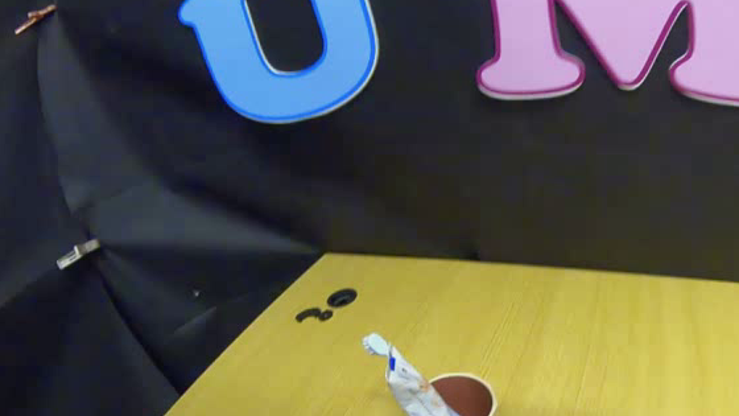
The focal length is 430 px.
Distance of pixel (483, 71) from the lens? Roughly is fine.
about 449 mm

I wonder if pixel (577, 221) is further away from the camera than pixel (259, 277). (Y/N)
N

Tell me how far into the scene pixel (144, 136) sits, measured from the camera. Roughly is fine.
about 704 mm

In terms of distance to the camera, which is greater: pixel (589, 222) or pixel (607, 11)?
pixel (589, 222)

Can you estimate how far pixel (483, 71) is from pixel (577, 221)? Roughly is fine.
about 263 mm

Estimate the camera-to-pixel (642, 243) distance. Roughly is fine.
about 497 mm

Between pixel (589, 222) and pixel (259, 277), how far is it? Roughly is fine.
about 663 mm

